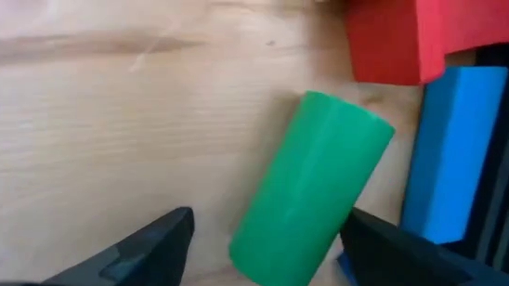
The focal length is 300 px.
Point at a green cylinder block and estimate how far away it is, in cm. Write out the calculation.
Position in the image: (310, 194)
Edge pixels: (262, 285), (353, 104)
Apparent size = √((353 − 262)² + (285 − 104)²) = 203 px
True size ≈ 5.7 cm
Depth = focal length × true size ÷ apparent size = 300 × 5.7 ÷ 203 = 8.4 cm
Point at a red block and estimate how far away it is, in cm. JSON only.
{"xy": [403, 37], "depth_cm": 8.1}
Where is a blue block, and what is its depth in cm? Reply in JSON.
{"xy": [449, 148], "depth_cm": 10.6}
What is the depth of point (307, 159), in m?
0.083
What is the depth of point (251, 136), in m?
0.103
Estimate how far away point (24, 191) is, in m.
0.089
